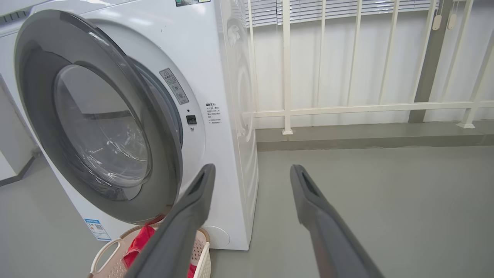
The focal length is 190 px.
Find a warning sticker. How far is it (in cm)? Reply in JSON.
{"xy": [167, 74], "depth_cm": 41.6}
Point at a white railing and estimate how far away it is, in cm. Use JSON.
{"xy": [450, 104], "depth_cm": 118.4}
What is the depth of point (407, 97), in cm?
125.4
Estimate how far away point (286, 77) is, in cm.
120.0
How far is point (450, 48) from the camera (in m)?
1.117
